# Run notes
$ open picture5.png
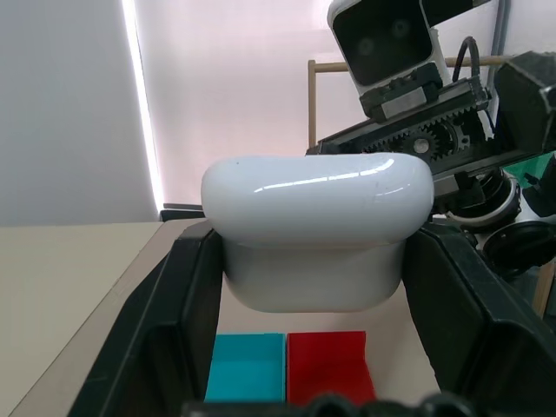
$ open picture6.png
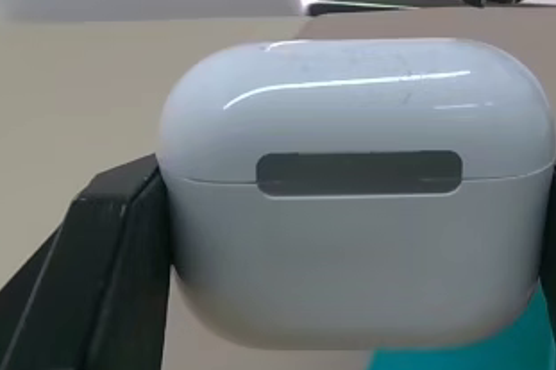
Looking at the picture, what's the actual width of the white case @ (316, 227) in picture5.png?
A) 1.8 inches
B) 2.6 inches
A) 1.8 inches
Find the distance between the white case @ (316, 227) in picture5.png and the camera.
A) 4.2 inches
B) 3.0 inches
B) 3.0 inches
